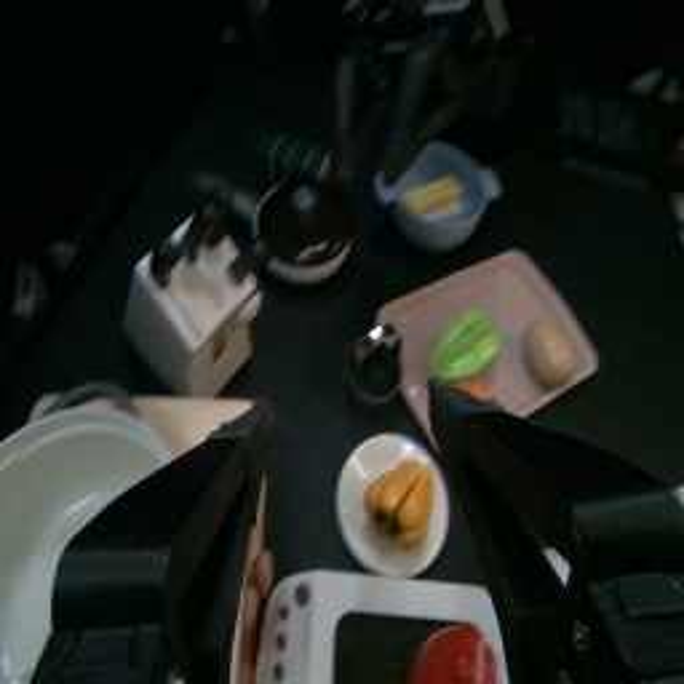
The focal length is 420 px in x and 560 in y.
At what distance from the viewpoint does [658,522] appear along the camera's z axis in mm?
73

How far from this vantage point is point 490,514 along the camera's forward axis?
11.5 centimetres

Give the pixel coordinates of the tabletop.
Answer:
[295,404]

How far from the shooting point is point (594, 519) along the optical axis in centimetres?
7.3

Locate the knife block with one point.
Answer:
(188, 295)

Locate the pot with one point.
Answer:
(300, 233)

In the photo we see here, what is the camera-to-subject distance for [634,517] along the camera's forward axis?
73mm

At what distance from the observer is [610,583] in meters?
0.072

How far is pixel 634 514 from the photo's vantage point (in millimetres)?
73

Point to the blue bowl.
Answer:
(436,188)
